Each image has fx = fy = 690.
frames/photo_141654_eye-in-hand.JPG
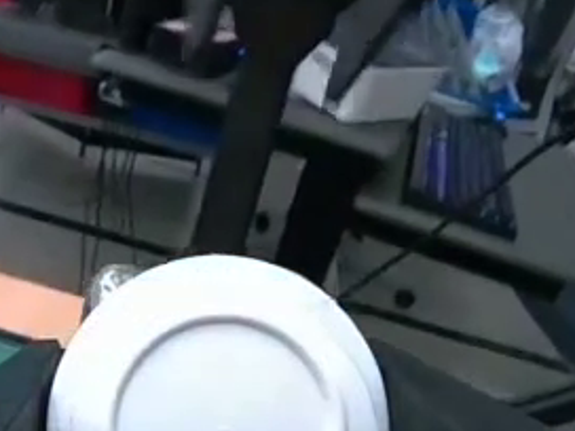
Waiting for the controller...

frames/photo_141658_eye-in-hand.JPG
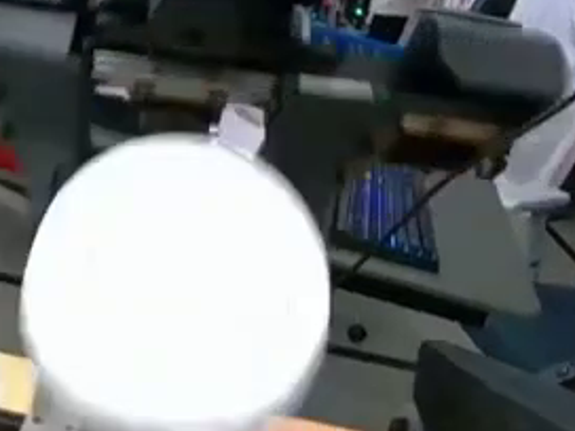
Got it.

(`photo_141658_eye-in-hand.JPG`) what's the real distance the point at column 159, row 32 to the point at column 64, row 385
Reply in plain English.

Straight-line distance, the point at column 159, row 32 to the point at column 64, row 385: 10.2 cm.

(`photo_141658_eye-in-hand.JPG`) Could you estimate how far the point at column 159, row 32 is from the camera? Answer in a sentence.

The range from the camera to the point at column 159, row 32 is 16.8 cm.

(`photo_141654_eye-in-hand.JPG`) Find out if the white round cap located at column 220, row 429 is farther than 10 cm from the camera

No

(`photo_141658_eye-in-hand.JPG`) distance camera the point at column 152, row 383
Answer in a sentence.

The distance between the lens and the point at column 152, row 383 is 9.4 cm.

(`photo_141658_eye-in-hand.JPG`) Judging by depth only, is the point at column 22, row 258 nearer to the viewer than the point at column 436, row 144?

No

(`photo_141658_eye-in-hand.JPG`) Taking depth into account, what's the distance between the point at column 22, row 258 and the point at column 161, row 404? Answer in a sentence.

The direct distance between the point at column 22, row 258 and the point at column 161, row 404 works out to 258.4 cm.

